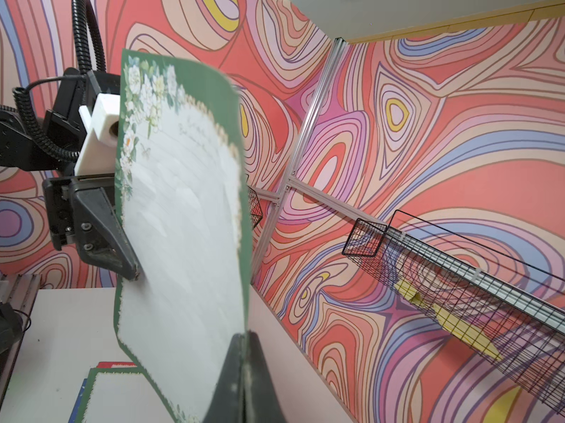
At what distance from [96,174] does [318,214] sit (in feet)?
2.414

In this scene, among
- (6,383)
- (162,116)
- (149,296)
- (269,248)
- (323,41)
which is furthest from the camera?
(269,248)

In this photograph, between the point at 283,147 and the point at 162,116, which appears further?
the point at 283,147

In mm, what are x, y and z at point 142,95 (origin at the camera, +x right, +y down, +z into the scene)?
(-86, -66, 134)

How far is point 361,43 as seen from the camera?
836mm

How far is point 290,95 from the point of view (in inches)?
33.58

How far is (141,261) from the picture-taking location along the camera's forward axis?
170mm

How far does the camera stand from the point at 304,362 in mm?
748

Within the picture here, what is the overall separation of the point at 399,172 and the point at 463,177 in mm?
134

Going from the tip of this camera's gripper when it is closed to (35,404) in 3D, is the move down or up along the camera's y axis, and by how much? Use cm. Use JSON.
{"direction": "down", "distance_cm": 26.6}

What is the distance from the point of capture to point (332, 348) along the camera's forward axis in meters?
0.764

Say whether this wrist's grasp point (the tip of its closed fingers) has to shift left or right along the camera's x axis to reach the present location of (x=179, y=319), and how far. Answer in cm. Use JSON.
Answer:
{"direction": "left", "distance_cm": 5.3}

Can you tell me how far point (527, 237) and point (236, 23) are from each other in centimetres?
81.7

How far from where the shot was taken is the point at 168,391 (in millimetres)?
166

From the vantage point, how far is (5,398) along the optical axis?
0.341 metres

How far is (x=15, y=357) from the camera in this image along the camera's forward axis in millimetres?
393

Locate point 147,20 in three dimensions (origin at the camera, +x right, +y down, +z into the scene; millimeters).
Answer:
(-330, -434, 534)

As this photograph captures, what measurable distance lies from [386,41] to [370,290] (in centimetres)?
69.9

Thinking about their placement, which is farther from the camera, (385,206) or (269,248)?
(269,248)

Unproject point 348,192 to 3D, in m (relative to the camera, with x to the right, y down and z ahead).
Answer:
(0.203, -0.055, 0.794)

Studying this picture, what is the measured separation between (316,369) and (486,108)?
2.509ft

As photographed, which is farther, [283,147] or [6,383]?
[283,147]

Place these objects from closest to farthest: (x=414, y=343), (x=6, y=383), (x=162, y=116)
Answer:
(x=162, y=116) < (x=6, y=383) < (x=414, y=343)

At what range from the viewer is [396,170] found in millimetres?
702

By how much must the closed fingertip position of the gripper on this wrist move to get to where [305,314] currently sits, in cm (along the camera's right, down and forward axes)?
(8.6, 28.8, 75.5)

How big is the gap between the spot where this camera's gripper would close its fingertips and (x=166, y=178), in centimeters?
10.0

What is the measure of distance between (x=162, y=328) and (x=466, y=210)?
65.4 cm
